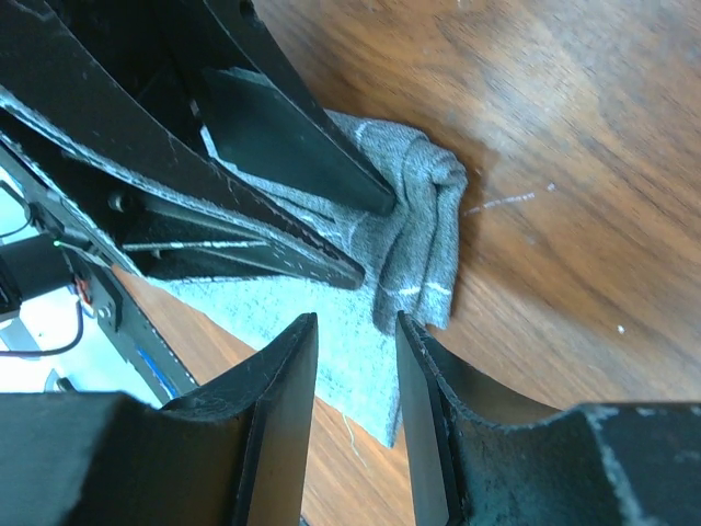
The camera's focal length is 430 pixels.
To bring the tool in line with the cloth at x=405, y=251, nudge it right.
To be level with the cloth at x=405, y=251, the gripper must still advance 0.031 metres.
